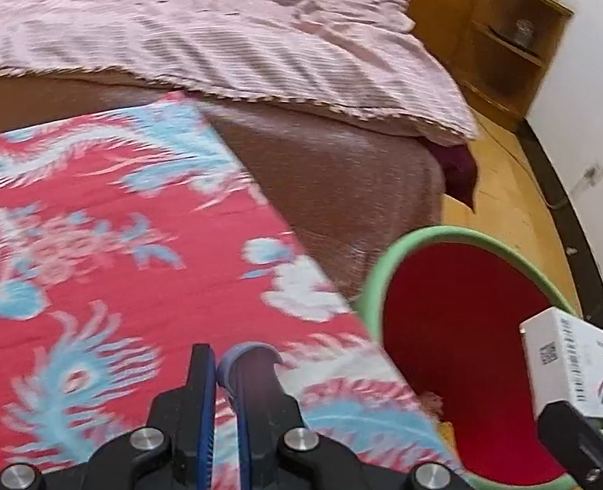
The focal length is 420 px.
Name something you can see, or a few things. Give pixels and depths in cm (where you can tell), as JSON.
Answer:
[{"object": "pink cover", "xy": [133, 16], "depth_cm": 66.4}, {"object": "thin blue curved strip", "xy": [228, 365]}, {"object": "box", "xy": [578, 365], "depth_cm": 14.4}, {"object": "bin", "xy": [379, 276], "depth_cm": 30.6}]

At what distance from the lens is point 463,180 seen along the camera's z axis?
28.16 inches

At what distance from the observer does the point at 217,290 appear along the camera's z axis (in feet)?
0.794

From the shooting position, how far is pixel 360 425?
203mm

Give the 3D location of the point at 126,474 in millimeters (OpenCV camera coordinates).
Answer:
(-28, 40, 60)

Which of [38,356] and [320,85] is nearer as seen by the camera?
[38,356]

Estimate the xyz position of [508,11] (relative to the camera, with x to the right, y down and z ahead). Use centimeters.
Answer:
(126.5, -132.7, 197.0)

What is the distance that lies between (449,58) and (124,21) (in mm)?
2303

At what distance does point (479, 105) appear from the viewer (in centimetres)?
217.2

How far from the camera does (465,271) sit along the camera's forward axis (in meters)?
0.381

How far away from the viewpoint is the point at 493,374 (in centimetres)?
42.0

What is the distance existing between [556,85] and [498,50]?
48.4 centimetres

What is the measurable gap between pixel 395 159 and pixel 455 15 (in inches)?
86.82

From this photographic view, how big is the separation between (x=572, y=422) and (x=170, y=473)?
0.464 feet

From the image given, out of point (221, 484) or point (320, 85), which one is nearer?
point (221, 484)

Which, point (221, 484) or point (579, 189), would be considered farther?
point (579, 189)

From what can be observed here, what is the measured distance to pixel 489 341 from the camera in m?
0.413

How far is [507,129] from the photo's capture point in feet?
7.022
